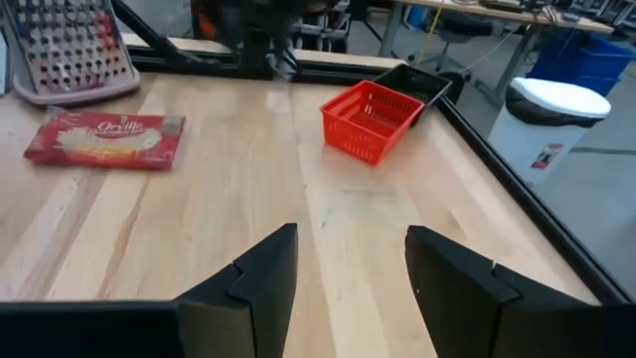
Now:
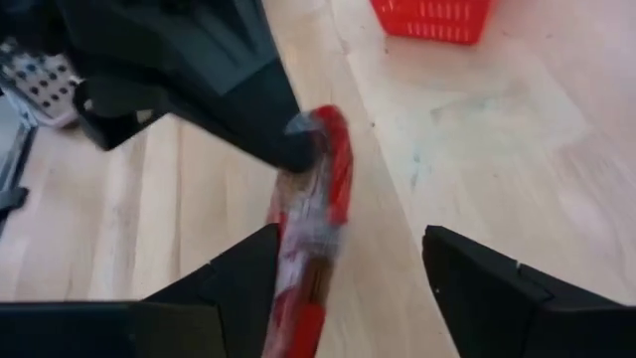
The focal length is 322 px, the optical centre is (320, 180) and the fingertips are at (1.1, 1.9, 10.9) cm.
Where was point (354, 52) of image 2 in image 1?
[303, 144]
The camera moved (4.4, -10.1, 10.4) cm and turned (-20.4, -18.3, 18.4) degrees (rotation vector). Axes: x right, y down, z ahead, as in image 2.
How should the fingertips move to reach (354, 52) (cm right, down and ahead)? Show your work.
In image 1: (303, 144)
Lens distortion: small
Without the rotation = (303, 144) rotated by (20.4, 18.3, -18.4) degrees = (378, 6)
Shift in y = 6 - 52 = -46 px
Pixels from centre = 6 - 180 = -174 px
Depth = (focal length * move down - pixels from centre * move ahead) / shift = (322 * (-10.1) - (-174) * 10.4) / (-46) = (-3252.2 - (-1809.6)) / (-46) = -1442.6 / (-46) = 31.4 cm
Right of the camera = (x - centre x) * depth / focal length = (354 - 320) * 31.4 / 322 = 3.3 cm
Down from the camera = (y - centre y) * depth / focal length = (52 - 180) * 31.4 / 322 = -12.5 cm
Offset = (right, down, depth) - fingertips = (3.3, -12.5, 31.4) - (1.1, 1.9, 10.9) = (2.2, -14.4, 20.5) cm
Between the fingers? no
